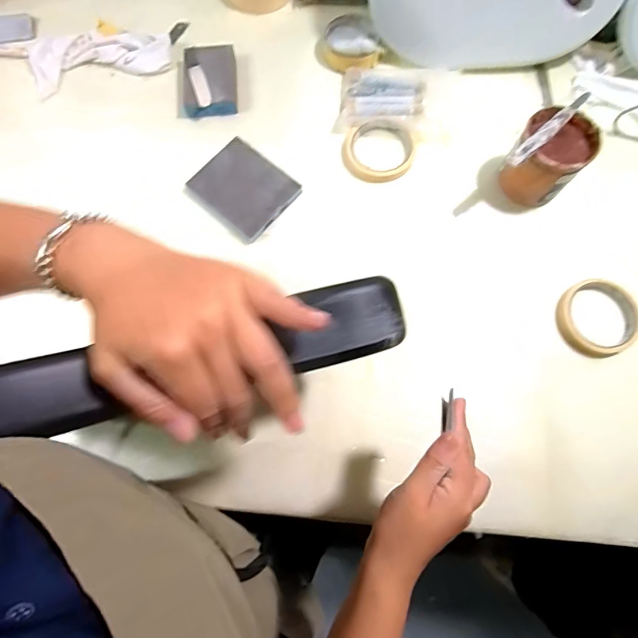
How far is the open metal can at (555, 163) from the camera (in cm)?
52.2
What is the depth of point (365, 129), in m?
0.551
